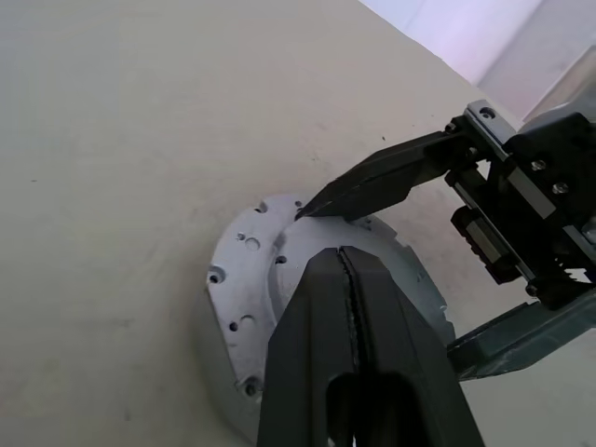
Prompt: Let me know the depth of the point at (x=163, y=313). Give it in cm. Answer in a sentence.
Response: That's 13.7 cm.

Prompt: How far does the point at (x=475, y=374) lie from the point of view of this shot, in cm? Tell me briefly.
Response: 10.7 cm.

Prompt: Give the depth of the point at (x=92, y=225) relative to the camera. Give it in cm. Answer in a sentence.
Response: The camera is 14.7 cm from the point at (x=92, y=225).

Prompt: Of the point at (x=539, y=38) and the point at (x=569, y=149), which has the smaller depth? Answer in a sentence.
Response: The nearer one is the point at (x=569, y=149).

